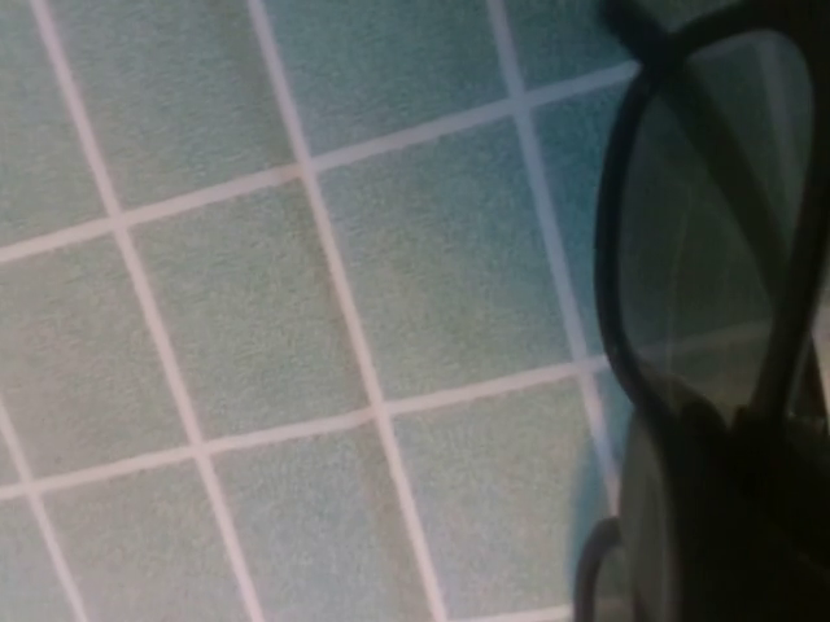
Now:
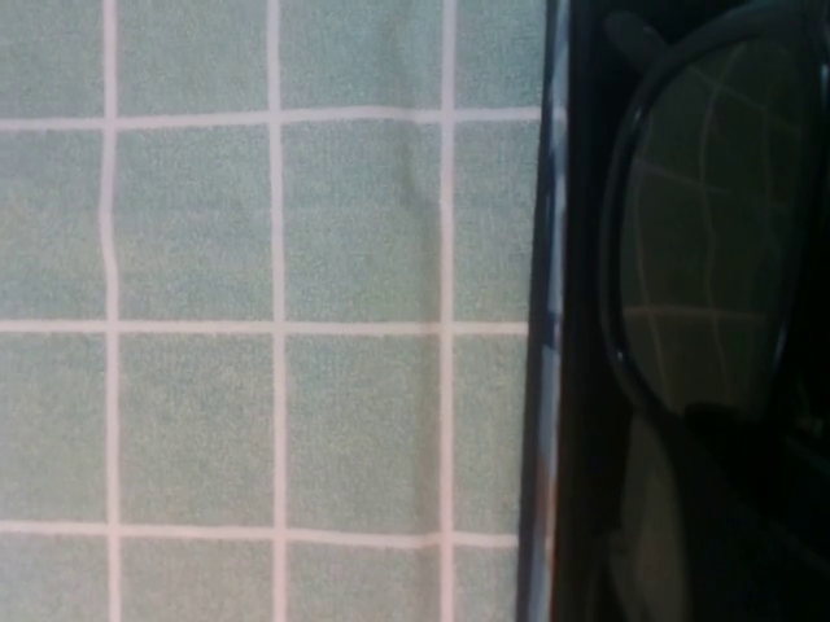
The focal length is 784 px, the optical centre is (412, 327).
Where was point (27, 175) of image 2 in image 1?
out of view
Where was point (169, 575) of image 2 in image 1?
out of view
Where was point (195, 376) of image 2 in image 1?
out of view
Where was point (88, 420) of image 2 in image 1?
out of view
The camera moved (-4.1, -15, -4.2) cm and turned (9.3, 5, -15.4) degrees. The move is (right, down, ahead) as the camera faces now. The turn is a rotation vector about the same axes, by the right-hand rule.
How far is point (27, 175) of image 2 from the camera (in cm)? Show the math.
Match in image 1: out of view, so can't triangulate
Depth ≈ 21.0 cm
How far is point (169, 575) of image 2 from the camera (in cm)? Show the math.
Match in image 1: out of view, so can't triangulate
Depth ≈ 20.6 cm
